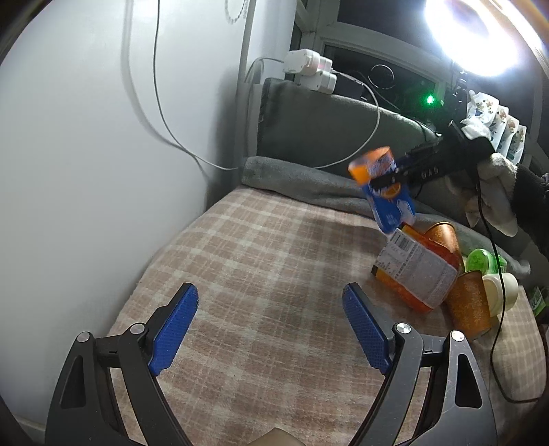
> How far from the camera would you say the surface at x=294, y=159 is?
Around 39.6 cm
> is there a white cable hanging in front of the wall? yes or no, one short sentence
Yes, a white cable hangs across the wall.
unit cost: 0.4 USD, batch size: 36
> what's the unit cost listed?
0.4 USD
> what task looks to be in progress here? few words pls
Picking up or moving packaged items
> Checking: how far is the plaid blanket @ x=261, y=261 from my camera right now?
Around 24.5 cm
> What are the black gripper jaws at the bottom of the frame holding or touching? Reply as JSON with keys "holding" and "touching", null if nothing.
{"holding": null, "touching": null}
